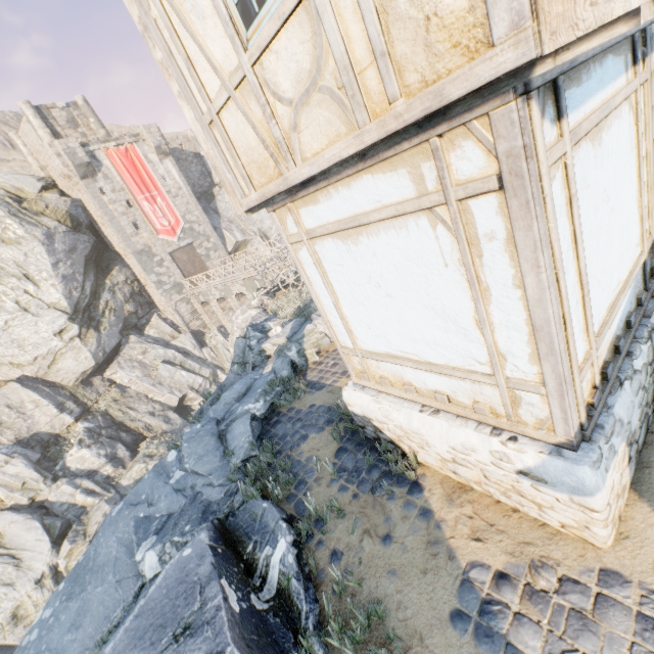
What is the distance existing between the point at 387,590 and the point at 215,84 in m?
5.56

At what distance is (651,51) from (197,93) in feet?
15.6

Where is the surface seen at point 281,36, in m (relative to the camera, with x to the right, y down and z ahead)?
(-0.34, -2.17, 2.44)

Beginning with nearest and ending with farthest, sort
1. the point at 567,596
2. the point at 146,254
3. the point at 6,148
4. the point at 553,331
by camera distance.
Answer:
the point at 553,331 → the point at 567,596 → the point at 146,254 → the point at 6,148

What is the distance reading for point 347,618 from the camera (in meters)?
3.45

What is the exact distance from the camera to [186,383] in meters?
28.8

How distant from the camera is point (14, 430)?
864 inches

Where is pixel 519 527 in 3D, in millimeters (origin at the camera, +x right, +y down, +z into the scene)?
(2057, 2144, 3492)

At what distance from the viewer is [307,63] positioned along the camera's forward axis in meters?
2.42

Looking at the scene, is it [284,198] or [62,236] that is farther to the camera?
[62,236]

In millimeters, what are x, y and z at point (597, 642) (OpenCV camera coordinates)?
(2152, 2510, 2604)

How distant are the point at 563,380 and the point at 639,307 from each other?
7.64ft

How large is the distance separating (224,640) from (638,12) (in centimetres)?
468

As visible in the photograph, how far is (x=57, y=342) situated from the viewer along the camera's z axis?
79.8 feet

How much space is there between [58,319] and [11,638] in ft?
60.2

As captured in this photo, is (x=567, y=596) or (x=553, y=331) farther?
(x=567, y=596)

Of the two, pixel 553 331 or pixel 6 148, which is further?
pixel 6 148

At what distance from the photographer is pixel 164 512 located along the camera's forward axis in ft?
18.6

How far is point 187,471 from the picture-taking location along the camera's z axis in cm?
652

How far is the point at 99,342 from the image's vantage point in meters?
26.1

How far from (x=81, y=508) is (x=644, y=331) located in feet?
88.2

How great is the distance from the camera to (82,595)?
16.5 ft

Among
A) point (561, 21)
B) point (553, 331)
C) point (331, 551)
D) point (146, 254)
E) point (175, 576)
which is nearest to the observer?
point (561, 21)
